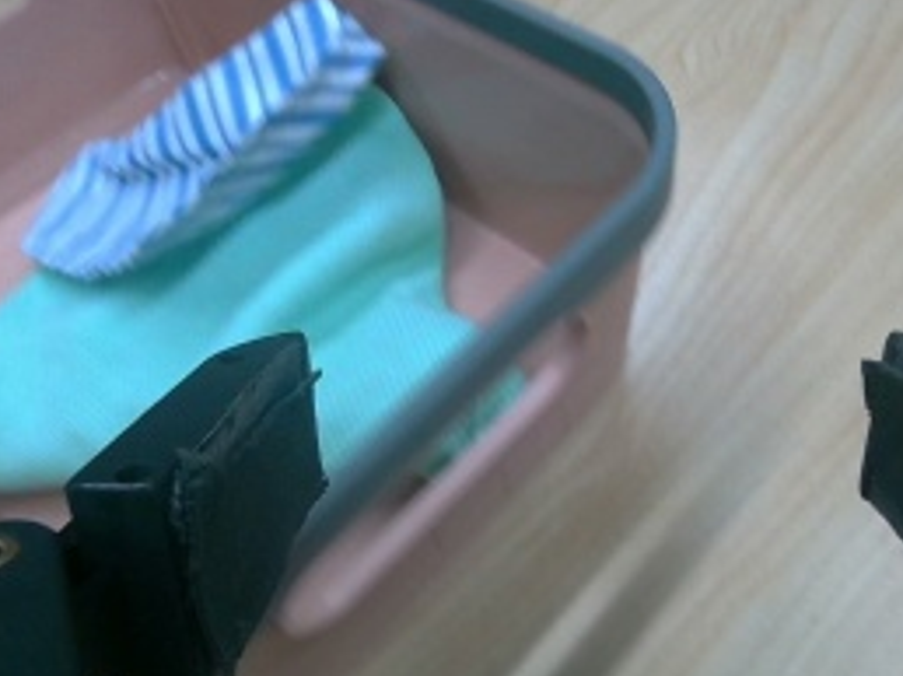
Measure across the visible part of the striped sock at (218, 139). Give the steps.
True size ≈ 12.8 cm
Opposite edges: (39, 264), (369, 35)
Size in pixels = √((369 - 39)² + (264 - 35)²) = 402 px
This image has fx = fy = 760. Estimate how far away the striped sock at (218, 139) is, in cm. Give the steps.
Distance from the camera = focal length · true size / size in pixels = 760 · 12.8 / 402 = 24.2 cm
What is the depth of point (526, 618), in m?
0.202
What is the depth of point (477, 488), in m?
0.188
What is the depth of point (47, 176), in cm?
30.1
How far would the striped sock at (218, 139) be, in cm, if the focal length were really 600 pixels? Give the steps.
Distance from the camera = focal length · true size / size in pixels = 600 · 12.8 / 402 = 19.1 cm
